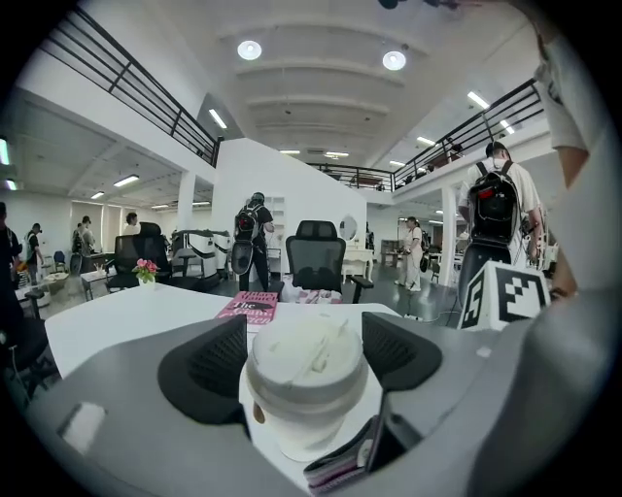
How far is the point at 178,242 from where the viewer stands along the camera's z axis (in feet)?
6.734

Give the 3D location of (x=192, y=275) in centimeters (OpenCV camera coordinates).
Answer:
(-172.5, 45.1, 186.6)

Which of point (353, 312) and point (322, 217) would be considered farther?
point (322, 217)

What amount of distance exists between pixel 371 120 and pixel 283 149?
475.4 cm

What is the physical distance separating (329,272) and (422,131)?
6.715m

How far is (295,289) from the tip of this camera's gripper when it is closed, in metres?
1.070

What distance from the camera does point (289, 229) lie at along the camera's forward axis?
3.393 metres

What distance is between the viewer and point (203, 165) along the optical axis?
286.9cm

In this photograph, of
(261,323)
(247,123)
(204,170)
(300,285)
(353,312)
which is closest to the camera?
(261,323)

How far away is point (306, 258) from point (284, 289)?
319 millimetres

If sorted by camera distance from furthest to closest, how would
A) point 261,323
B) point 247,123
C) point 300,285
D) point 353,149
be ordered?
point 353,149 → point 247,123 → point 300,285 → point 261,323

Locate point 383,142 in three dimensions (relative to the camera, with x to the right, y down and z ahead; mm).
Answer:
(3493, -4745, 5428)

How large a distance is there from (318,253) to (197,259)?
6.656 feet

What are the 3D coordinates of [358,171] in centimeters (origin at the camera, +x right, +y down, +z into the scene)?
(196.6, -286.6, 511.4)

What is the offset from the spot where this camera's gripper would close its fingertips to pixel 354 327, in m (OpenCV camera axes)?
(0.139, 0.203, 0.299)

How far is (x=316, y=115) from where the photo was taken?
5058 mm

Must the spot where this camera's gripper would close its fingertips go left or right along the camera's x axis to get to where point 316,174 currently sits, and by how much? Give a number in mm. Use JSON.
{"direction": "right", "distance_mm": 225}

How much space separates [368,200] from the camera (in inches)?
190.29

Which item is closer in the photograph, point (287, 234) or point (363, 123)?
point (287, 234)

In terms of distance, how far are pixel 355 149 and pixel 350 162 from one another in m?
0.781

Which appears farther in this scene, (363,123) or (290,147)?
(290,147)

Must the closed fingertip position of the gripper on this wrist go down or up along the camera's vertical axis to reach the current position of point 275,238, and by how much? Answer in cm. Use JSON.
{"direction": "up", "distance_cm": 22.1}

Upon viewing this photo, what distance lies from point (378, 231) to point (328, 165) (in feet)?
10.466

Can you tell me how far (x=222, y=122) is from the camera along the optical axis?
4196 millimetres

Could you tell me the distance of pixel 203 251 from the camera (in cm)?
221.1

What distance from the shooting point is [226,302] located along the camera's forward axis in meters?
0.532

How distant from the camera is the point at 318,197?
3452 mm
